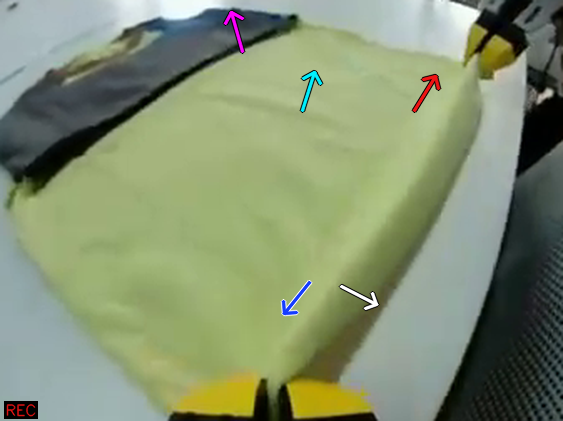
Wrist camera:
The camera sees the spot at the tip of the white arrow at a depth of 0.147 metres.
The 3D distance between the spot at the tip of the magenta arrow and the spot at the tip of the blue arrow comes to 0.387 metres.
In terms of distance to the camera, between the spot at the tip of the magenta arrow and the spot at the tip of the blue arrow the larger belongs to the spot at the tip of the magenta arrow.
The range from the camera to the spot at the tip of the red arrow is 0.293 metres.
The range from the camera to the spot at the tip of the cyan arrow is 0.290 metres.
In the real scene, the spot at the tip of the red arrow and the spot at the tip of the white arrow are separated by 0.244 metres, point to point.
